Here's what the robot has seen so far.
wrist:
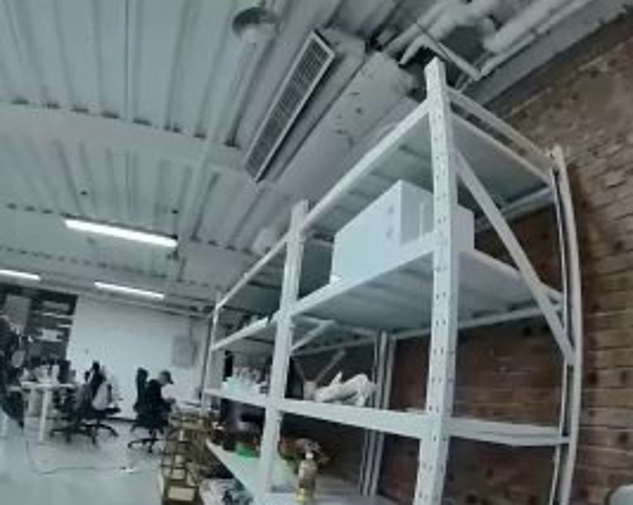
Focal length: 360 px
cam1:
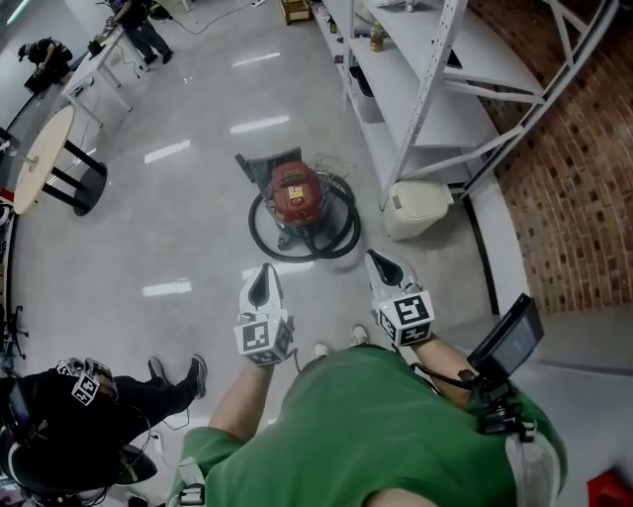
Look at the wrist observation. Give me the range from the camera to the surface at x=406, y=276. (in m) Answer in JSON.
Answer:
{"result_m": 1.07}
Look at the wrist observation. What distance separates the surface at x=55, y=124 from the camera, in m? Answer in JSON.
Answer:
{"result_m": 2.32}
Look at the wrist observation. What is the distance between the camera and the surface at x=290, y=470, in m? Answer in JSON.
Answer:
{"result_m": 1.64}
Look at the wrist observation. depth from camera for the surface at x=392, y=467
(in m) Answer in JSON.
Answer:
{"result_m": 1.53}
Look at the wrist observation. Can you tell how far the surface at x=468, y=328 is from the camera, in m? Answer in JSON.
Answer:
{"result_m": 1.48}
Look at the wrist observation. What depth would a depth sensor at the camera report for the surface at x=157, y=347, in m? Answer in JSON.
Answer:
{"result_m": 4.89}
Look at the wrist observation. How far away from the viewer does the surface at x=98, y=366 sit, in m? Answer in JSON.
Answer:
{"result_m": 4.18}
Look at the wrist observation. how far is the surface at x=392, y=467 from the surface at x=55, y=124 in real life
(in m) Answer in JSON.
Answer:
{"result_m": 3.20}
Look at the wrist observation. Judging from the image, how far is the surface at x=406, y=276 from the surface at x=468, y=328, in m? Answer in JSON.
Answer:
{"result_m": 0.61}
